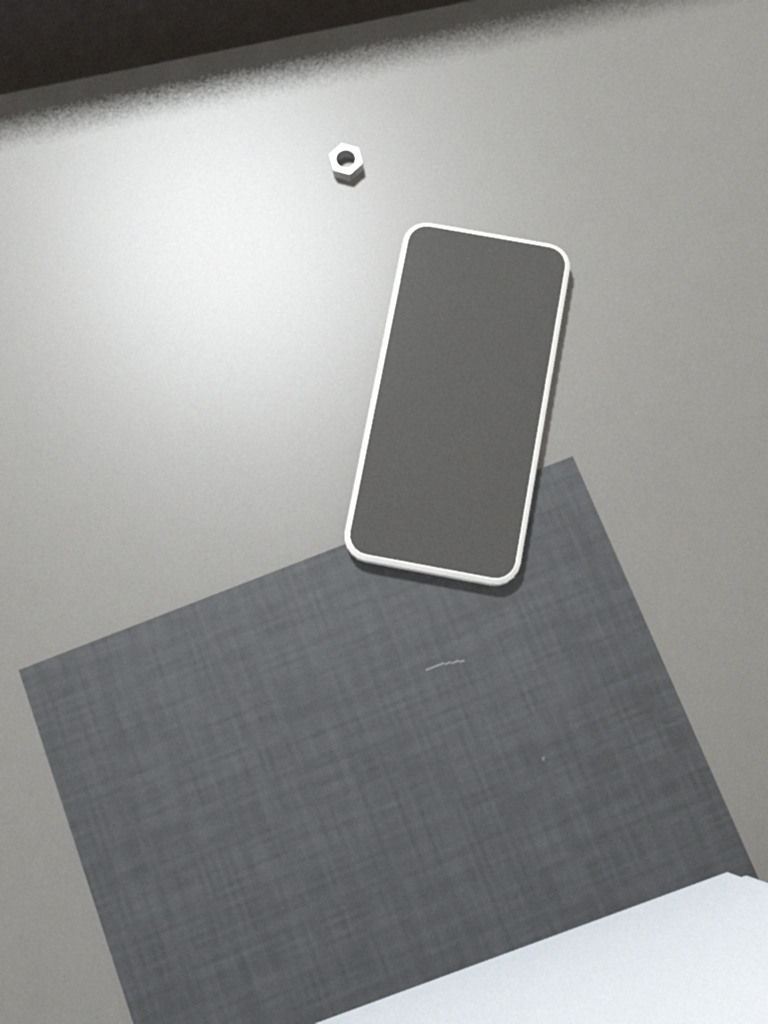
Out of point column 526, row 986 and point column 432, row 206, which one is the farther away? Answer: Point column 432, row 206
Out of the nut at column 345, row 153 and point column 384, row 1002, which one is the farther away? Answer: The nut at column 345, row 153
Tell me how far into the scene point column 272, row 61 sits, measured from the camera. Round it. Answer: 51 cm
The phone at column 458, row 405 is how far from the nut at column 345, row 153? Round it. Answer: 13 cm
How far off is the phone at column 458, row 405 from whoever took this picture? Round it. Answer: 47 cm
Distance of point column 30, row 741 from camera < 100 cm? Return a boolean. Answer: True
Depth reading at point column 325, row 465? Round it. Answer: 47 cm
